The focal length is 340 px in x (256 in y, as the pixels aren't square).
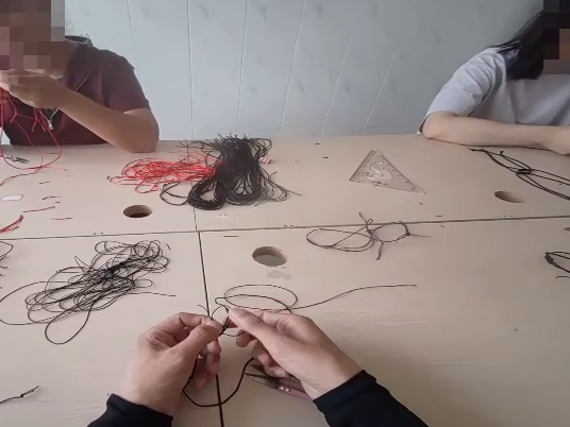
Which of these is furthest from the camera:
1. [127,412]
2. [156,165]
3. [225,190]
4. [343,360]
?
[156,165]

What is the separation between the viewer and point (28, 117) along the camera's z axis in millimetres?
679

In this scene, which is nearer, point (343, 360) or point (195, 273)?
point (343, 360)

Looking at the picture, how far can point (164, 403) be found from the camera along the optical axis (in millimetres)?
231

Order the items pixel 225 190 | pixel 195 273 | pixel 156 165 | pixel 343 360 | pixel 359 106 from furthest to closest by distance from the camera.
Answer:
pixel 359 106
pixel 156 165
pixel 225 190
pixel 195 273
pixel 343 360

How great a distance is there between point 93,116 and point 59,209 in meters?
0.301

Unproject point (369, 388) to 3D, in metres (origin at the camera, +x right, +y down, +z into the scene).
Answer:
(0.062, 0.174, 0.250)

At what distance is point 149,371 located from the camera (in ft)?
0.782

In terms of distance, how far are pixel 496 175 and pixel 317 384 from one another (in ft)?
2.538

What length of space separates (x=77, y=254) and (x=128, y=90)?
591 millimetres

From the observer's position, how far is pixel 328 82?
191.5cm

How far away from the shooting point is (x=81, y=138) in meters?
0.773

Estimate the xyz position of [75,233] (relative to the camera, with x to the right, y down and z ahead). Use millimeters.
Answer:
(-337, 40, 484)

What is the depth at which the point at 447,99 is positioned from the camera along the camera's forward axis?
1075 mm

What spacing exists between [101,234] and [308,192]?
400mm

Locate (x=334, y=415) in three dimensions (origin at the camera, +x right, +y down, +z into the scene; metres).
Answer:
(0.039, 0.208, 0.250)

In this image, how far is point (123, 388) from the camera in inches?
9.07

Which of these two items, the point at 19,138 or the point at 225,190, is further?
the point at 19,138

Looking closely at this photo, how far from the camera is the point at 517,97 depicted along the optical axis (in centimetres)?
113.1

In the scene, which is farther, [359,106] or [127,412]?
[359,106]

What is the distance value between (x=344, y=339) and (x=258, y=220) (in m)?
0.293

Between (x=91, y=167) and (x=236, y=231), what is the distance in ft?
1.396

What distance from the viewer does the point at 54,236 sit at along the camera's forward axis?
471 mm
